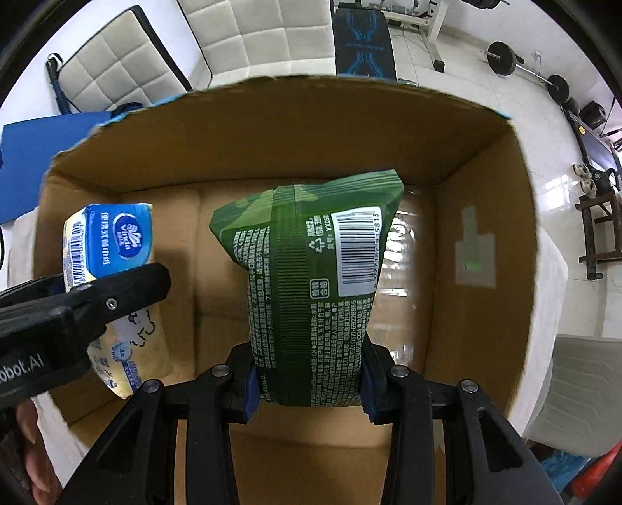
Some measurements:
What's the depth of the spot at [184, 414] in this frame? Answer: 6.0 centimeters
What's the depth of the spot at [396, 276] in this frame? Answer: 19.2 centimeters
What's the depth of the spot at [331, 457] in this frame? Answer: 17.9 centimeters
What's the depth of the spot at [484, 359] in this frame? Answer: 11.0 centimeters
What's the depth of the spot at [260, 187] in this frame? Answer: 19.7 centimeters
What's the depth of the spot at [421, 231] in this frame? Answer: 19.0 centimeters
